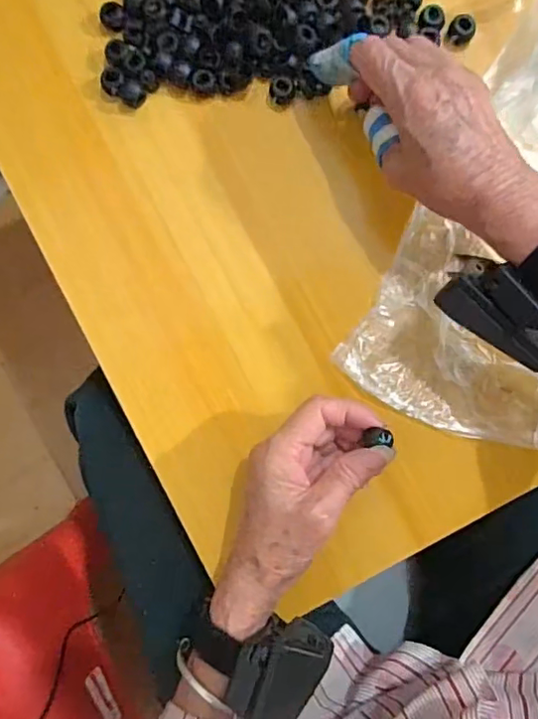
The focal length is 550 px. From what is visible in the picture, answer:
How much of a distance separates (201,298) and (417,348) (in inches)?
5.89

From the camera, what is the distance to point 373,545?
36.6 cm

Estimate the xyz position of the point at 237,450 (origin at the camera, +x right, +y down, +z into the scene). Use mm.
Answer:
(-21, 61, 375)

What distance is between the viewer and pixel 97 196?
0.383 m

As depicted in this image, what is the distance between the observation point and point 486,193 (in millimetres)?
288

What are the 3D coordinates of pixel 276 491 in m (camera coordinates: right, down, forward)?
(0.004, 0.074, 0.309)

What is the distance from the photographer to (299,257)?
14.82 inches

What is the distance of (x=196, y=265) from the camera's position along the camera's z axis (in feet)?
1.250

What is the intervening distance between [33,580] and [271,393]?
499 mm

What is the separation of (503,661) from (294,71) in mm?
429

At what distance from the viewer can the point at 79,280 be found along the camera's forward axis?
0.380 metres

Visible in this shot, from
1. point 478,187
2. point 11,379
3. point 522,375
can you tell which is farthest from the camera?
point 11,379

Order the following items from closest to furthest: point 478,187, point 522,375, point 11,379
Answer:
point 478,187 → point 522,375 → point 11,379

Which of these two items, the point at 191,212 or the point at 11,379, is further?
the point at 11,379

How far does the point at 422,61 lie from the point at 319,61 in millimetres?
68

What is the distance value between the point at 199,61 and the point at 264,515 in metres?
0.300

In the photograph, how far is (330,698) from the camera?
1.291 ft

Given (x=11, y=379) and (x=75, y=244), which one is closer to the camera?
(x=75, y=244)

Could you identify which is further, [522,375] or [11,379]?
[11,379]

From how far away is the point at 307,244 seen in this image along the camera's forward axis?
37.7 cm

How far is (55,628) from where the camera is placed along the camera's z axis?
675 mm

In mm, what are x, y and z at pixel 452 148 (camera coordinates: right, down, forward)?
(98, -113, 292)

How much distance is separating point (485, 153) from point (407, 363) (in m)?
0.138
